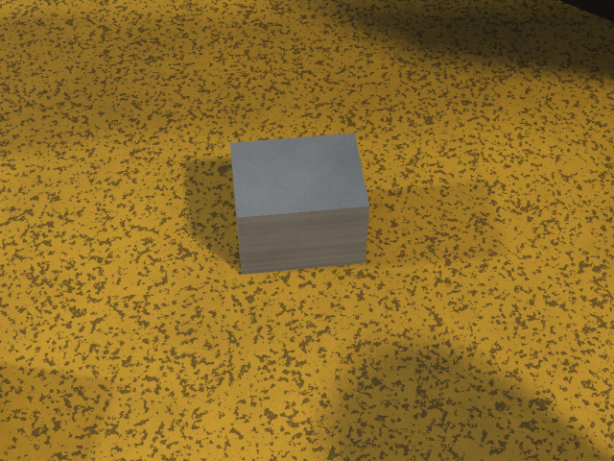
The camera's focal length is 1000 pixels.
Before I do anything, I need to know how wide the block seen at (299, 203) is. About 45 mm across.
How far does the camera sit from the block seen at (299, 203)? Roughly 339 mm from the viewpoint.
